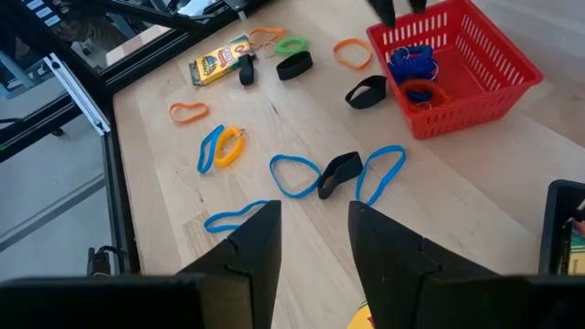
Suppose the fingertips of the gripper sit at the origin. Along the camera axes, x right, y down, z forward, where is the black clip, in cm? 4.0, -0.9, 19.3
